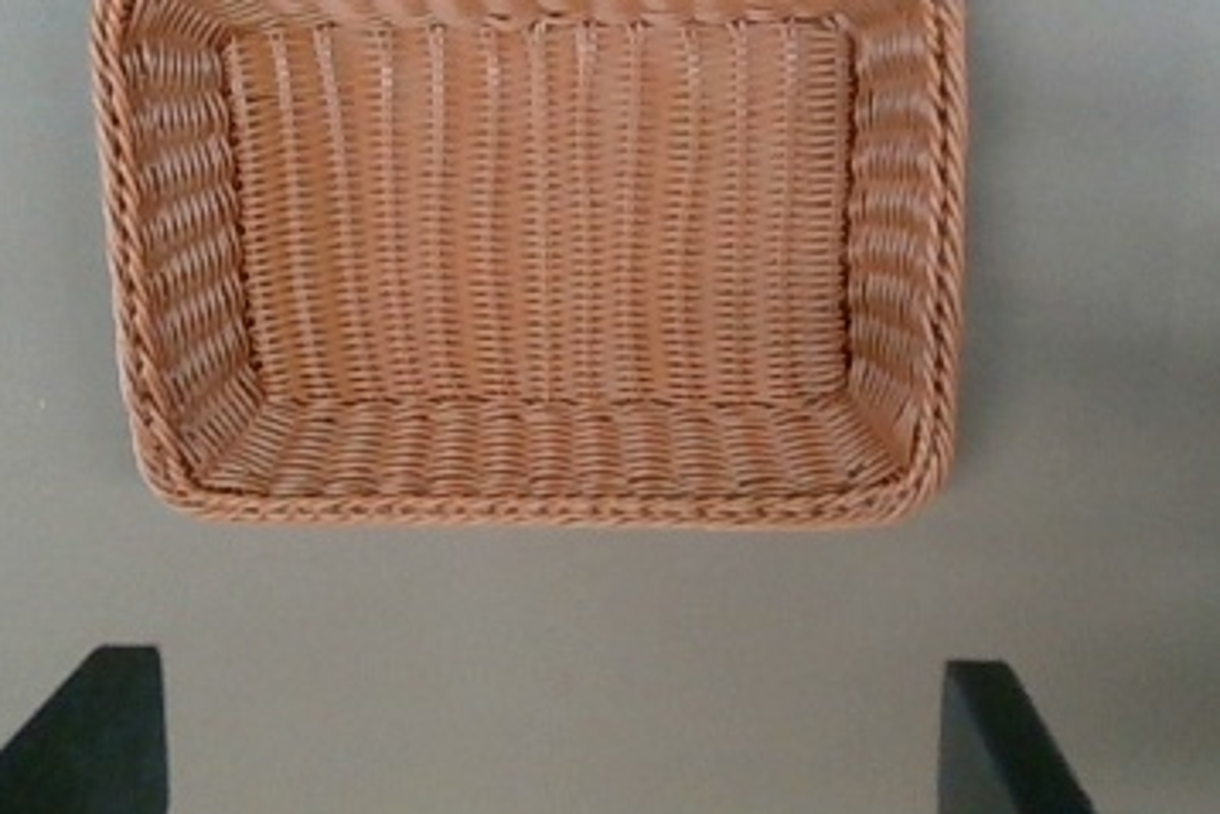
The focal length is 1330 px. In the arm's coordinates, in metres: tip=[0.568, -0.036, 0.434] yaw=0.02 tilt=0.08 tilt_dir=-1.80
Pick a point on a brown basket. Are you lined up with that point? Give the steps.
Brown basket: at (540, 226)
Where the gripper would land: (634, 211)
Error right in the image ≈ -0.042 m
Error up in the image ≈ -0.006 m
Image right, in the arm's axes = (cos(yaw), sin(yaw)) = (cos(0.02), sin(0.02)) = (1.000, 0.020)
Image up, in the arm's axes = (-sin(yaw), cos(yaw)) = (-0.020, 1.000)
Move = error right · image right + error up · image up = -0.042 · (1.000, 0.020) + (-0.006) · (-0.020, 1.000) = (-0.042, -0.007) m
New position = tip + move = (0.568, -0.036) + (-0.042, -0.007) = (0.526, -0.043) m
Distance to move = √((-0.042)² + (-0.007)²) = 0.043 m
Lined up (within 0.02 m)? 0.043 ≥ 0.02, so no
